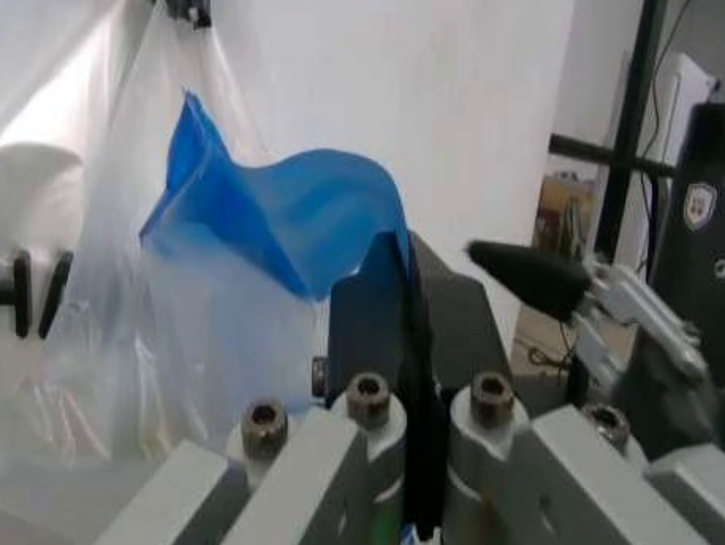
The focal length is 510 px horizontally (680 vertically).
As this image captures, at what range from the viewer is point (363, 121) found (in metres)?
0.410

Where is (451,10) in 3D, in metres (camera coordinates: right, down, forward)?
(0.081, -0.177, 0.460)

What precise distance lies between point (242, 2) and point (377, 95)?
133 mm

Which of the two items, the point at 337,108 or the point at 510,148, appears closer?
the point at 337,108

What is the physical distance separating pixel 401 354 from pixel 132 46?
0.229 meters

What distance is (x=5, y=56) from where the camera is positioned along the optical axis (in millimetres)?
236

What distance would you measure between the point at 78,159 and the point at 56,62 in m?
0.038

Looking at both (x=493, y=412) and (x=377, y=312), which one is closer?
(x=493, y=412)

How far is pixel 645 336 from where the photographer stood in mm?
233

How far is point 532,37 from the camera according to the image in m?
0.567

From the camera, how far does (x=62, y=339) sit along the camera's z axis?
0.251 metres

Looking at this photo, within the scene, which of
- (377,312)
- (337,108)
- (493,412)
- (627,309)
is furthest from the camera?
(337,108)

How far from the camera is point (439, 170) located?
493 millimetres

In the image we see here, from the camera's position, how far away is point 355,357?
3.95 inches

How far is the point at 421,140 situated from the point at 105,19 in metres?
0.282

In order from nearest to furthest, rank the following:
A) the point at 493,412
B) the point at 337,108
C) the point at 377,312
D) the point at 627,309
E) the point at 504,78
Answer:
1. the point at 493,412
2. the point at 377,312
3. the point at 627,309
4. the point at 337,108
5. the point at 504,78

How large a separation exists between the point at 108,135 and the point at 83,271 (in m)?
0.053

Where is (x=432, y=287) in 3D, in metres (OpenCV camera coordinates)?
(0.016, 0.003, 0.113)

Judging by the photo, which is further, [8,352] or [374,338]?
[8,352]

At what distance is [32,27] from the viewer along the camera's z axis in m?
0.242

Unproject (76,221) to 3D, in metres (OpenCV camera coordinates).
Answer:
(-0.141, -0.019, 0.249)

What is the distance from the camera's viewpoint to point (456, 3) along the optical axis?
463 millimetres
